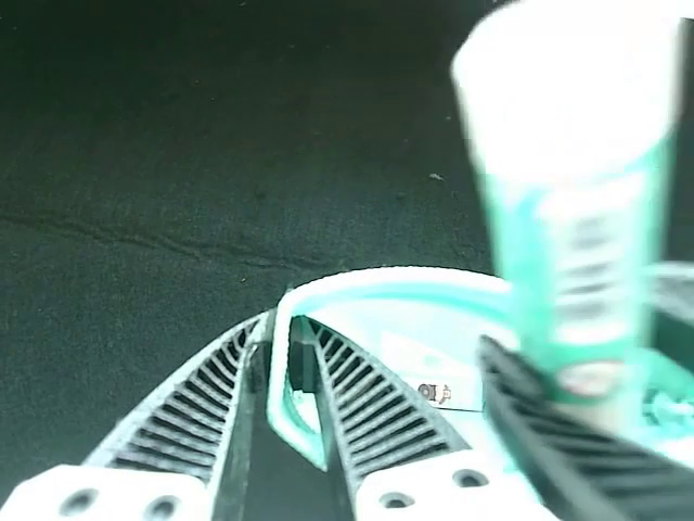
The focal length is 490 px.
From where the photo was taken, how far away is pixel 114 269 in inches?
14.90

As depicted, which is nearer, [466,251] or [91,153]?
[466,251]

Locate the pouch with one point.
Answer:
(401, 327)

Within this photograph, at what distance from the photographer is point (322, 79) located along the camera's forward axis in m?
0.402

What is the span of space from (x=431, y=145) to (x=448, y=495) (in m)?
0.301

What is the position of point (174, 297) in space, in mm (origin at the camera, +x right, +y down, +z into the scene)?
(-125, 28, 355)

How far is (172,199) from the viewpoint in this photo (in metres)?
0.393

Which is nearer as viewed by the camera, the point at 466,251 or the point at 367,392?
the point at 367,392

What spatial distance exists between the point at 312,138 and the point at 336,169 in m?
0.038

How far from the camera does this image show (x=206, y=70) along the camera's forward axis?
1.449 ft

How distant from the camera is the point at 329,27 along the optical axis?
42.3 centimetres

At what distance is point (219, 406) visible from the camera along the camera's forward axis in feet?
0.324

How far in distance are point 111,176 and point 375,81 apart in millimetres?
236

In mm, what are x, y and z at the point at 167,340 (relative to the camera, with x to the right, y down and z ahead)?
(-125, 57, 342)

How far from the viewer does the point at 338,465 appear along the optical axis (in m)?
0.087

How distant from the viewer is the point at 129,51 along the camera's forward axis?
18.71 inches

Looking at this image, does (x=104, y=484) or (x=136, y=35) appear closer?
(x=104, y=484)

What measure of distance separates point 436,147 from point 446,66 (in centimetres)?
7.2
